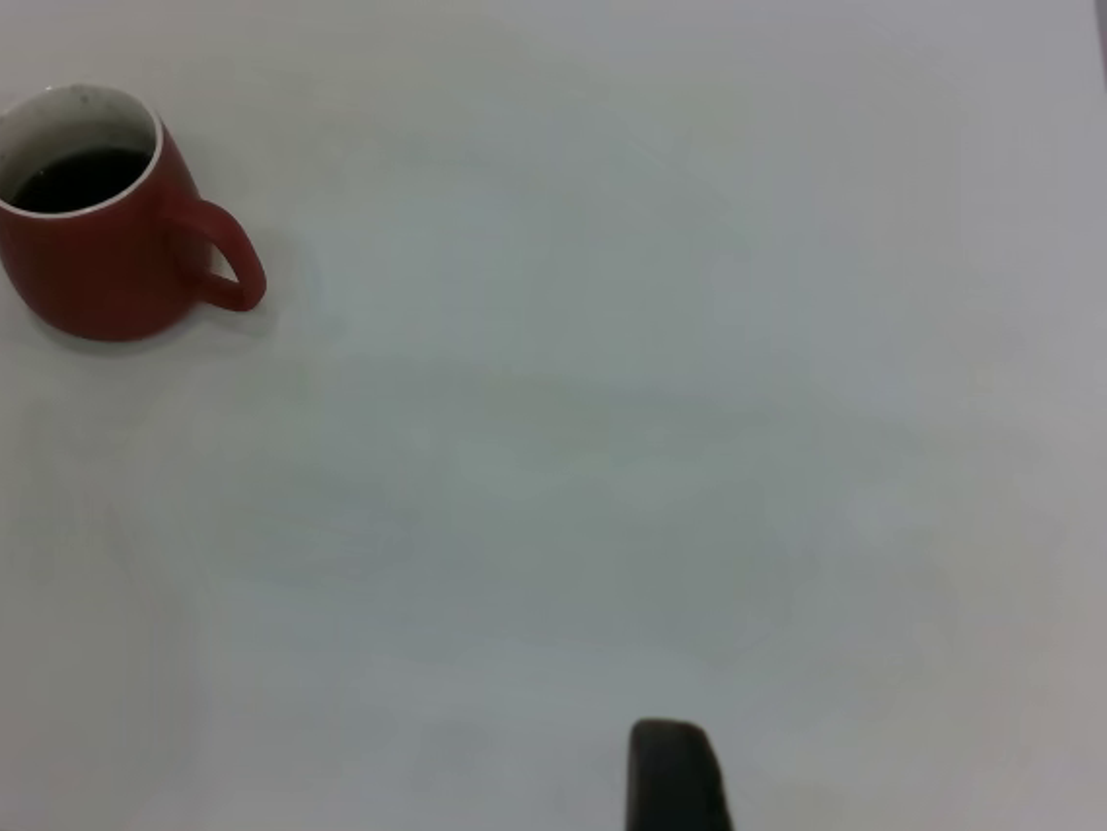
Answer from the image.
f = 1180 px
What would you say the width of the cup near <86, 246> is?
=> 9.6 cm.
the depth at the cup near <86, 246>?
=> 50.4 cm.
